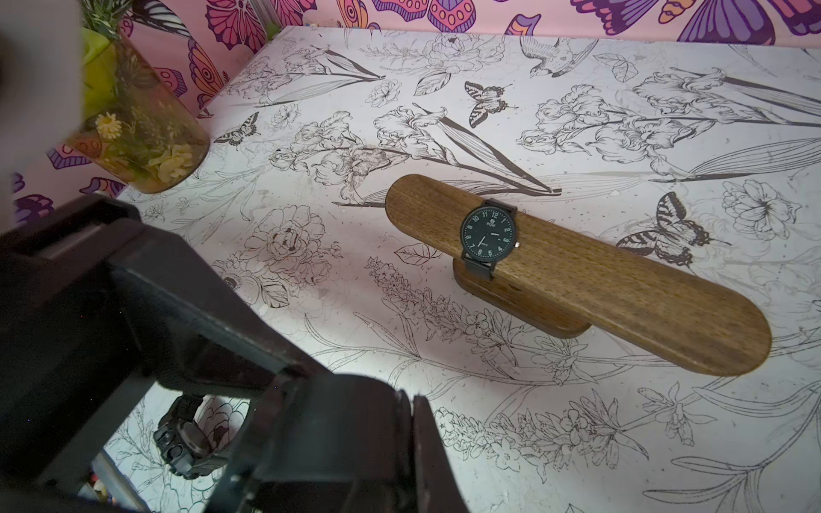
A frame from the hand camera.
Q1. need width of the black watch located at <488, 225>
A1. 1.5 inches

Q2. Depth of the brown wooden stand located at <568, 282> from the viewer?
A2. 7.5 inches

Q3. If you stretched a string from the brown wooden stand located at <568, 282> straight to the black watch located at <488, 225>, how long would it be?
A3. 2.5 inches

